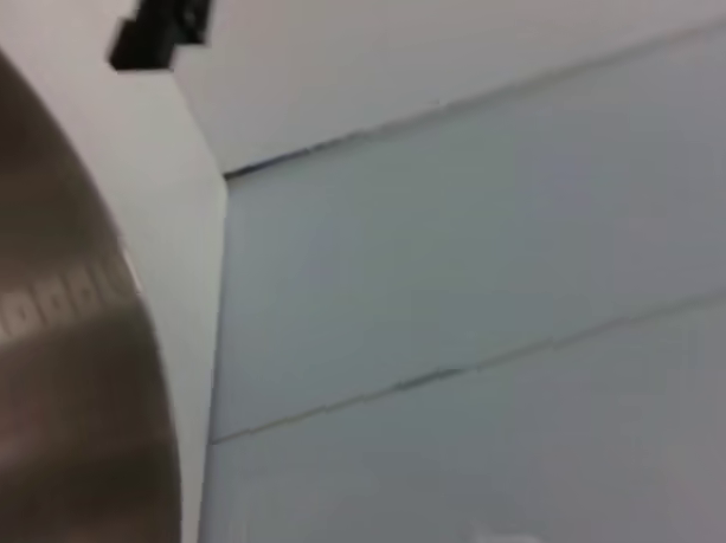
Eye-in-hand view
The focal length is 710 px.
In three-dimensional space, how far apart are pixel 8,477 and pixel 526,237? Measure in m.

Roughly 0.477 m in a straight line.

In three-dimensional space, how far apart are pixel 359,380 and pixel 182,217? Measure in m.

Roughly 0.235 m in a straight line.

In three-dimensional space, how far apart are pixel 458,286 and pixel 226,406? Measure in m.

Roughly 0.216 m in a straight line.

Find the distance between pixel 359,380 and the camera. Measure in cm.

Maybe 55.8 cm.

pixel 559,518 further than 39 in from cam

No.

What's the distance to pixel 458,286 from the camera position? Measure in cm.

It's 60.8 cm away.

